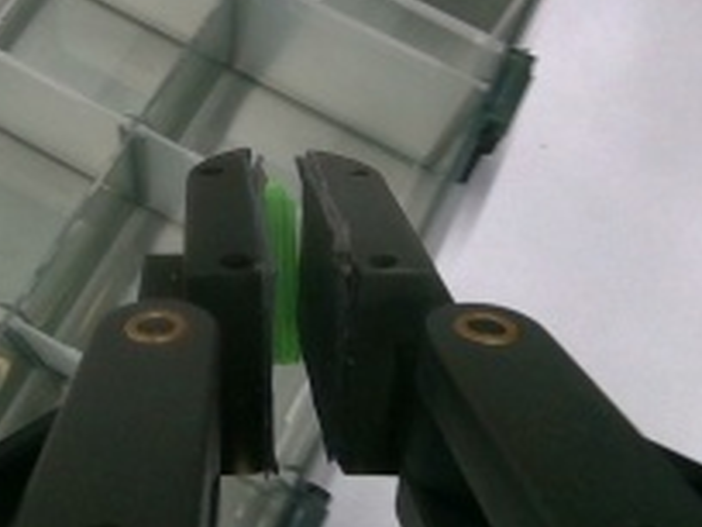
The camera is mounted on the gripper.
Work out how far the surface at (541, 153) is from the camera's viewpoint. (in centimeters) Round it. Just the number.
22

Straight-line distance, the open grey organiser box seen at (22, 180) to the surface at (593, 1)? (in centimeters) Round it. Just the number.
18

Using depth, how far is the surface at (490, 201) from the surface at (541, 153)? (in centimeters) Round it. Just the number.
2

Measure the straight-line distance from the surface at (77, 304) to the surface at (452, 235). (in centimeters) Round it. Just the number.
10

Estimate the camera's range to the open grey organiser box seen at (22, 180). (in centimeters) Round it. Just the number.
18

Compare the depth of the surface at (77, 304) and the surface at (490, 201). Which is farther?
surface at (490, 201)

